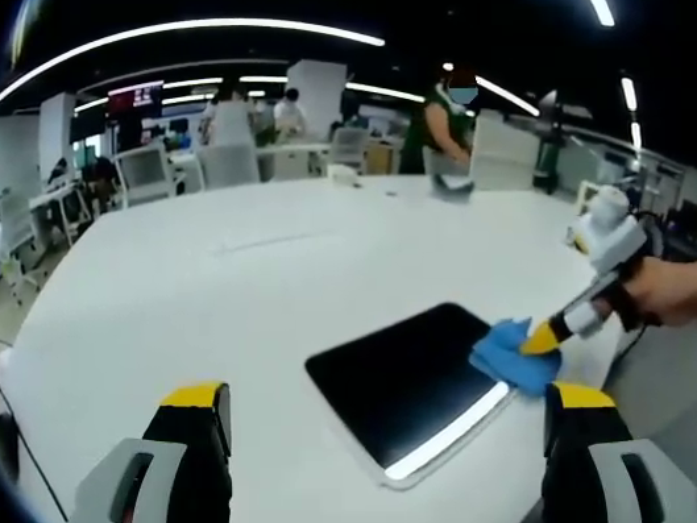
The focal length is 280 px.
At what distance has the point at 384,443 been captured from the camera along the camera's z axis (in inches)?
7.48

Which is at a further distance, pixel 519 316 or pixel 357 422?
pixel 519 316

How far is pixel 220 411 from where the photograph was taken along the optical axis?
87 millimetres

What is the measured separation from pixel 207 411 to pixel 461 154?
1638 millimetres

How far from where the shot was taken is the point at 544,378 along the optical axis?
219mm

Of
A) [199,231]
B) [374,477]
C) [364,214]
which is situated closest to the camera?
[374,477]

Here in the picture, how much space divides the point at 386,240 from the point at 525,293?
29.9cm

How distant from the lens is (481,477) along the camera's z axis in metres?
0.15

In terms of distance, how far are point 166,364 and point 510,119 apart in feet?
21.82

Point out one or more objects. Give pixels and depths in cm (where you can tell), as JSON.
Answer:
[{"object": "blue cleaning cloth", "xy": [513, 355], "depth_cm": 25.0}, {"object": "white table", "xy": [233, 269], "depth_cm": 44.8}, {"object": "dark rectangular mirror", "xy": [405, 378]}]

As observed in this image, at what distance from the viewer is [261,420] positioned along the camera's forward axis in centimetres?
20.8

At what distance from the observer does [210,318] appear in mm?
331

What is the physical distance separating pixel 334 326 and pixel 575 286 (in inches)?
18.90

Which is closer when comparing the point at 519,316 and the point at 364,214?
the point at 519,316

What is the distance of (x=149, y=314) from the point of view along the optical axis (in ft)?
1.05

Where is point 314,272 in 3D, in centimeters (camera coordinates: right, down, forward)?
(-5.5, 1.7, 45.1)

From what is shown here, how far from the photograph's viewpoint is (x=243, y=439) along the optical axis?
7.43 inches

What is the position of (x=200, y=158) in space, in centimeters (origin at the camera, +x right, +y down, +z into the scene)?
(-102.3, -68.9, 162.8)
